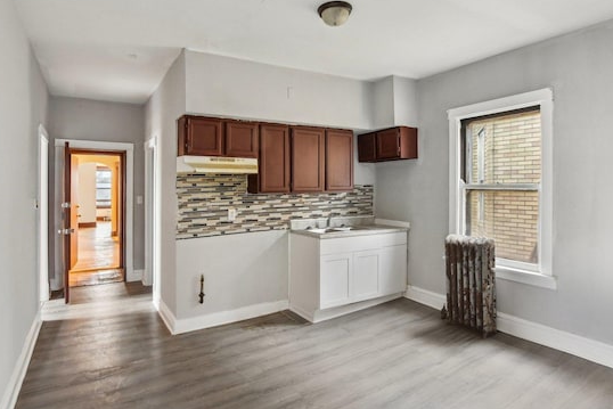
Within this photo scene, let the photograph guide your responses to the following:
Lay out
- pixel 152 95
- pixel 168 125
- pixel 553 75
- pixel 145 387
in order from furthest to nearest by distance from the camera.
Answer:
pixel 152 95, pixel 168 125, pixel 553 75, pixel 145 387

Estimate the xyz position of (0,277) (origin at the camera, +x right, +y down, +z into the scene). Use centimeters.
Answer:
(-182, 43, 224)

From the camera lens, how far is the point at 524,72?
3.56 meters

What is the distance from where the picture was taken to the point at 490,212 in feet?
13.3

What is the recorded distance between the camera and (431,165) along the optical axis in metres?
4.50

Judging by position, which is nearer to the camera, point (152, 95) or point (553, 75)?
point (553, 75)

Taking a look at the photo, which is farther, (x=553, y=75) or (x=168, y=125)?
(x=168, y=125)

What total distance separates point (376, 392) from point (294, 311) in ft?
5.64

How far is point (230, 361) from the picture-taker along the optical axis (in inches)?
123

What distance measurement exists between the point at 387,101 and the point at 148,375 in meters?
3.69

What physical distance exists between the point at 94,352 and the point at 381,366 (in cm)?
242

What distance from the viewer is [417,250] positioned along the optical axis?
470 centimetres

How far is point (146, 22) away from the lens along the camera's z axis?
2890mm

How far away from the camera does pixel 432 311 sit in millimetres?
4377

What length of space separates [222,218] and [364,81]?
2.39m

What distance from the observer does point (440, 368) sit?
3.08 meters

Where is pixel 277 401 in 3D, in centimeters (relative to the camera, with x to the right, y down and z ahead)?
(-20, 131, 259)

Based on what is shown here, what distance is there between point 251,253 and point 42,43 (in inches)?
109

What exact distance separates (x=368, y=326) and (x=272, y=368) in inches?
50.3

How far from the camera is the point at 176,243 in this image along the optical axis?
3.73 meters

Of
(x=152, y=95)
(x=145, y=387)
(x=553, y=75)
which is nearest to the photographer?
(x=145, y=387)

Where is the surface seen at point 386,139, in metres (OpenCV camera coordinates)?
(0.97, -0.79, 4.64)
